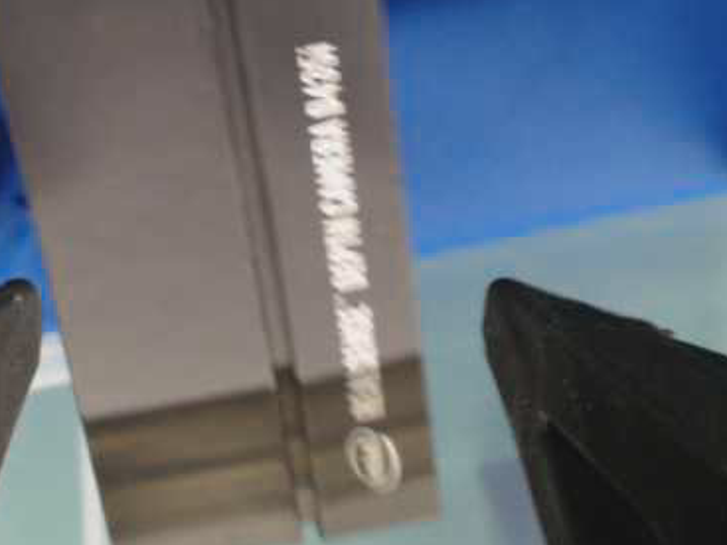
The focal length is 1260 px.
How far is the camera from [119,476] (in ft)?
0.650

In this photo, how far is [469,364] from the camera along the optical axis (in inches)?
13.55

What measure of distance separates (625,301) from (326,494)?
0.104m

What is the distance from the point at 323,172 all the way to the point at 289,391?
38mm

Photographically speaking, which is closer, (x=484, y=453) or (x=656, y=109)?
(x=656, y=109)

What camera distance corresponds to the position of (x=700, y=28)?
284mm

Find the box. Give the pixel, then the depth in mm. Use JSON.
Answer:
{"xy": [206, 188], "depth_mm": 180}

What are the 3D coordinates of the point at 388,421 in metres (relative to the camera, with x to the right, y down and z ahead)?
(0.004, 0.024, 0.203)

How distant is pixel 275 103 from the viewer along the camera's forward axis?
177mm

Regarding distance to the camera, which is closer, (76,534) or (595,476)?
(595,476)

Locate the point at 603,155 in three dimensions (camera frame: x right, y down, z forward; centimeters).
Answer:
(5.5, -2.7, 29.4)

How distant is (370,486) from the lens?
20.8 cm

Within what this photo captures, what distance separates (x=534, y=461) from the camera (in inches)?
5.85

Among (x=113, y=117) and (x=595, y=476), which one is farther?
(x=113, y=117)

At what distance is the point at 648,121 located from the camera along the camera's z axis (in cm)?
29.2

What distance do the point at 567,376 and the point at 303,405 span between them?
0.235 feet

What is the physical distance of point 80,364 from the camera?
0.617 ft
